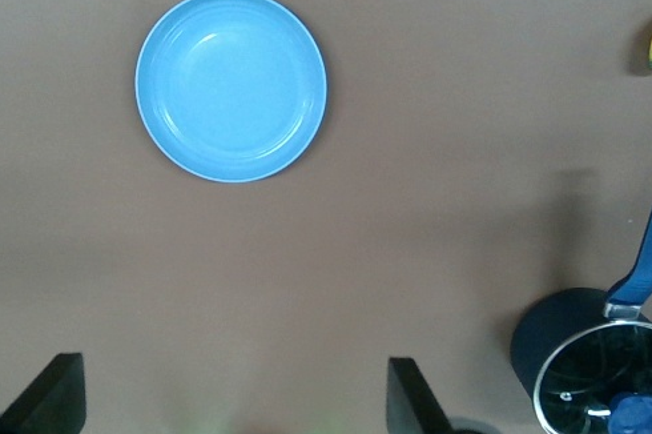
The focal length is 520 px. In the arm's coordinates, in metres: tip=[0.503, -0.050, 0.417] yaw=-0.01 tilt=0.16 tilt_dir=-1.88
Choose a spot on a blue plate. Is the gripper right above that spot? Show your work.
Blue plate: at (232, 84)
Spot straight below the gripper: (278, 136)
Offset right in the picture ~ -0.049 m
Offset up in the picture ~ 0.056 m
Picture right, in the arm's axes = (cos(yaw), sin(yaw)) = (cos(-0.01), sin(-0.01)) = (1.000, -0.010)
Picture up, in the arm's axes = (-sin(yaw), cos(yaw)) = (0.010, 1.000)
Move = offset right * picture right + offset up * picture up = -0.049 * (1.000, -0.010) + 0.056 * (0.010, 1.000) = (-0.048, 0.056) m
Target = tip + move = (0.503, -0.050) + (-0.048, 0.056) = (0.455, 0.006) m
Length of the move = sqrt((-0.048)**2 + 0.056**2) = 0.074 m
Lined up (within 0.02 m)? 0.074 >= 0.02, so no
